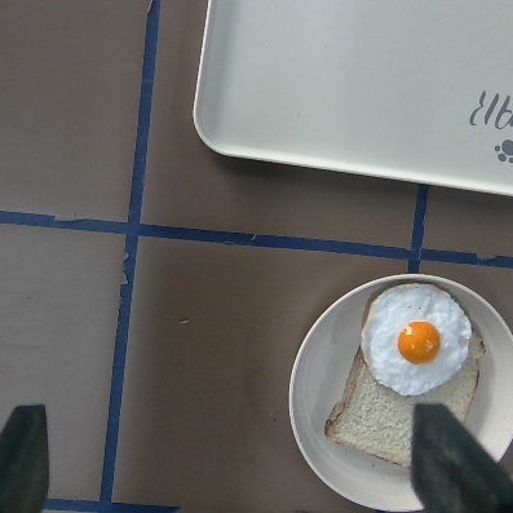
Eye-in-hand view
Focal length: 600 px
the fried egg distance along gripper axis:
31.4 centimetres
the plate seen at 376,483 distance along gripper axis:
32.8 centimetres
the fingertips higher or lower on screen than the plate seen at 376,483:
higher
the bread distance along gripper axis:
32.2 centimetres
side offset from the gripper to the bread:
right 14.6 centimetres
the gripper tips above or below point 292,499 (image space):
above
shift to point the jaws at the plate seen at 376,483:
right 15.4 centimetres, down 21.8 centimetres
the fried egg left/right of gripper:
right
